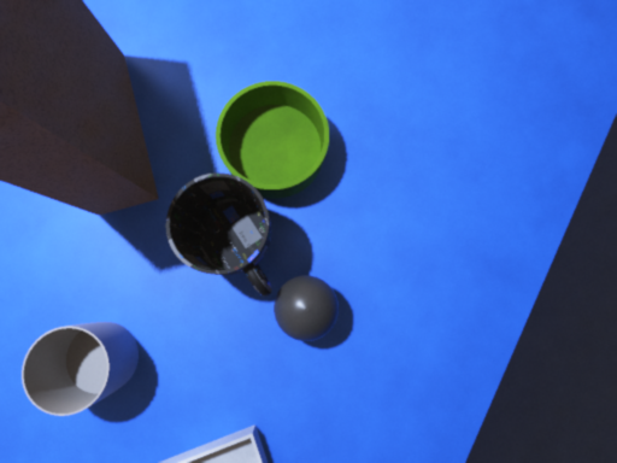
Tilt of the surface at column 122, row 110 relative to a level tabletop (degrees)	90
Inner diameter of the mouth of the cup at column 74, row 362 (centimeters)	6
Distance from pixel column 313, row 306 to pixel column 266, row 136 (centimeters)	18
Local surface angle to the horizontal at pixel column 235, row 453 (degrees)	0
